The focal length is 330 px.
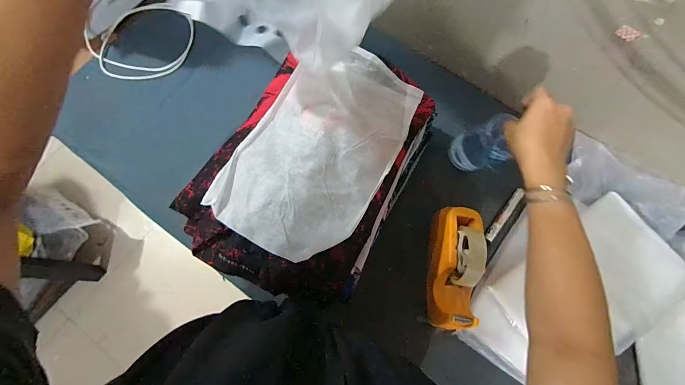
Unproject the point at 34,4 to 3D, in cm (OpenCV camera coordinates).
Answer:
(-18.5, -11.3, 19.7)

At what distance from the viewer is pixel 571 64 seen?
20.63 inches

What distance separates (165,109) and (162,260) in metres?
0.891

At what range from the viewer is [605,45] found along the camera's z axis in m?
0.477

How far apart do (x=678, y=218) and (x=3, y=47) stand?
89.4 centimetres

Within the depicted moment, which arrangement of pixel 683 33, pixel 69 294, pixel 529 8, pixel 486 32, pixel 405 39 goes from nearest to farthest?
pixel 683 33 → pixel 529 8 → pixel 486 32 → pixel 405 39 → pixel 69 294

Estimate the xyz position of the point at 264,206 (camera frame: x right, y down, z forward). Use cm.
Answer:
(-10.0, 1.8, 42.2)

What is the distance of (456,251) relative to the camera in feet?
1.679

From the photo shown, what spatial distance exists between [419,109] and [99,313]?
145.9cm

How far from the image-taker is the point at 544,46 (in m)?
0.533

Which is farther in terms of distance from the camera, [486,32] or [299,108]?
[486,32]

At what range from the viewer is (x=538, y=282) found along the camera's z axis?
0.369 meters

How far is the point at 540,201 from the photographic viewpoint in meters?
0.372

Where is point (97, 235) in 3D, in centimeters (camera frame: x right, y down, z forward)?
(-103.1, 18.2, 137.9)

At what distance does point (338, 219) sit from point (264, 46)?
33.0 cm

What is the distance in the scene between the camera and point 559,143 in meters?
0.386

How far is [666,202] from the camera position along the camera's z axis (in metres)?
0.584

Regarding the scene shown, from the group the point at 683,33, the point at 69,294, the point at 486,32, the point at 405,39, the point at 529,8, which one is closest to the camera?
the point at 683,33

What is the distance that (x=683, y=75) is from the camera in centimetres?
44.3

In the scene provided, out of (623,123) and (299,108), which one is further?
(623,123)

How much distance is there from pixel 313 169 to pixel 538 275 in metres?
0.294

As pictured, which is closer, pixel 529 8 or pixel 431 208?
pixel 529 8

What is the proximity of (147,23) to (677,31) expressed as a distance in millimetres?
968
